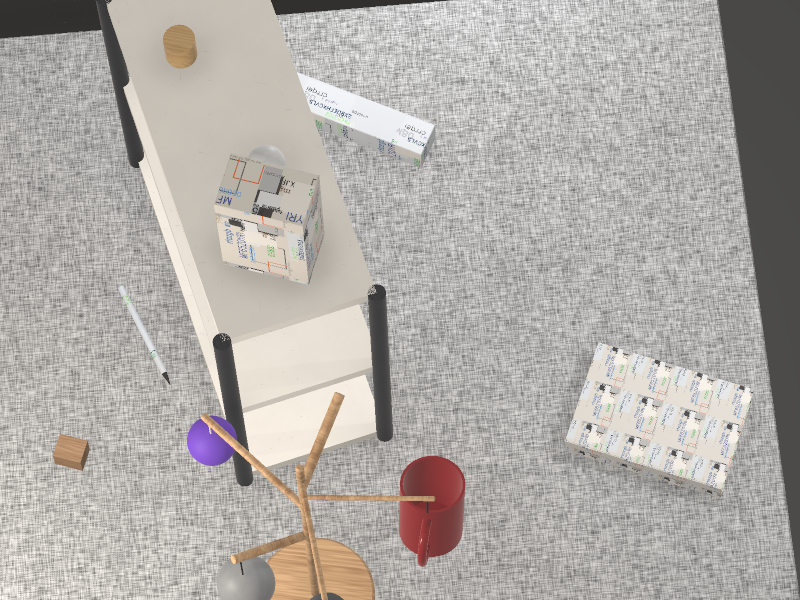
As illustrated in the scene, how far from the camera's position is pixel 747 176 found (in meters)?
5.075

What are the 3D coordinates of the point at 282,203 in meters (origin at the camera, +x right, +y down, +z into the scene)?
(-0.124, -0.102, 3.700)

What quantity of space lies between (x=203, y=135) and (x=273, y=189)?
0.227 m

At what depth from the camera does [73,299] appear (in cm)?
430.9

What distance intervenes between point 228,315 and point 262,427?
1.393ft

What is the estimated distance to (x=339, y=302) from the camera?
3.826 meters

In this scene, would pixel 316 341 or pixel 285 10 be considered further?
pixel 285 10

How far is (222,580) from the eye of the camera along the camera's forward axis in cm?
396.0

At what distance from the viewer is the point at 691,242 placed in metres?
4.326

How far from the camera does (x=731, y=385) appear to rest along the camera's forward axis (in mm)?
4217

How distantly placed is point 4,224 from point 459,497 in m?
0.820

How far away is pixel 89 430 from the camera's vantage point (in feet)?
13.919

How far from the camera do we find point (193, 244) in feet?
12.648

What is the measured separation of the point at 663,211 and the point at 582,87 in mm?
197

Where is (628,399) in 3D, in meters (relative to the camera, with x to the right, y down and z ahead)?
(0.275, 0.120, 4.212)

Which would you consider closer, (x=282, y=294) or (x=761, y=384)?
(x=282, y=294)
